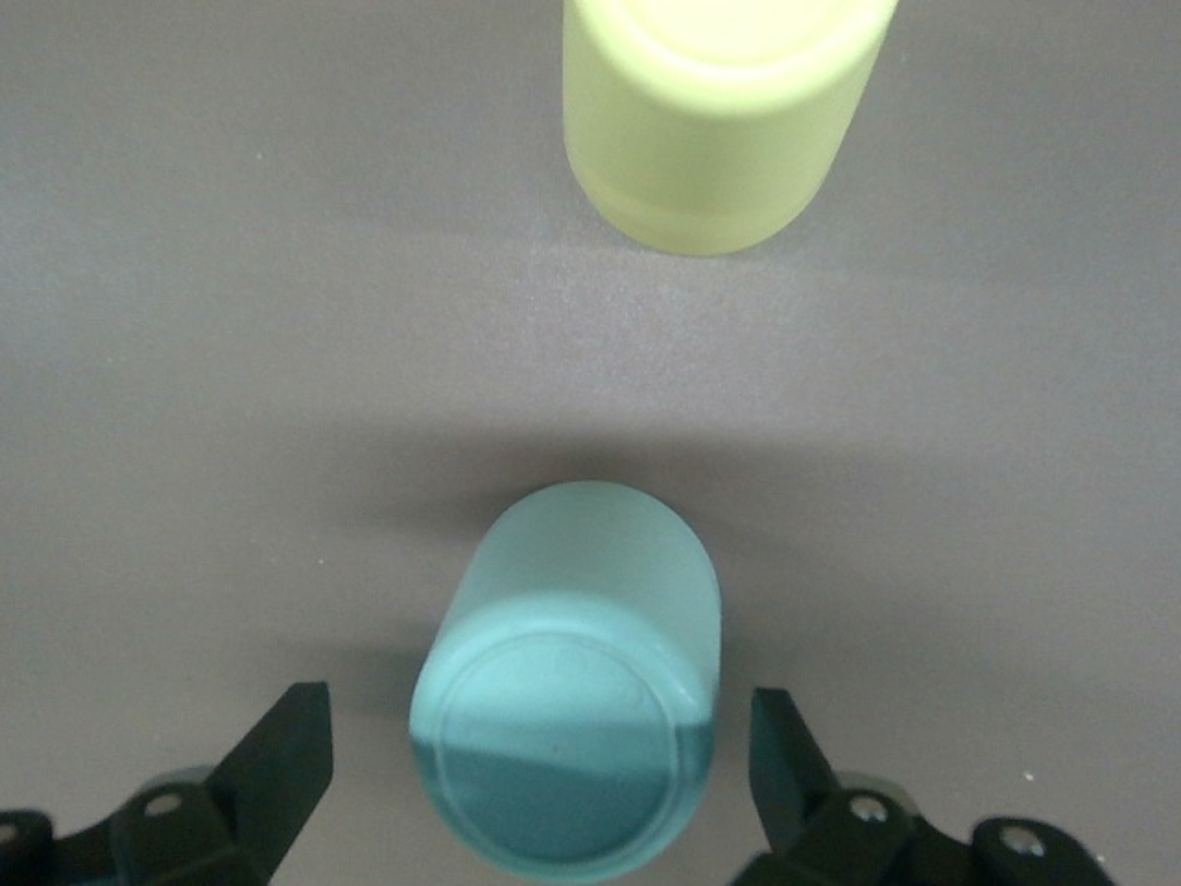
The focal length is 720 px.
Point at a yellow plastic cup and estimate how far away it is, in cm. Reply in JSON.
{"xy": [707, 109], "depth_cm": 12.1}
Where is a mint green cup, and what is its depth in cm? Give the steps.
Position in the image: (567, 687)
Endpoints: (426, 668), (714, 694)
Span in pixels = √((714 − 426)² + (694 − 668)²) = 289 px
Real span ≈ 5.3 cm
Depth = focal length × real span ÷ span in pixels = 720 × 5.3 ÷ 289 = 13.2 cm
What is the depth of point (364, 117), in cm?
20.2
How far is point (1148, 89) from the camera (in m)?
0.19
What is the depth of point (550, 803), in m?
0.13
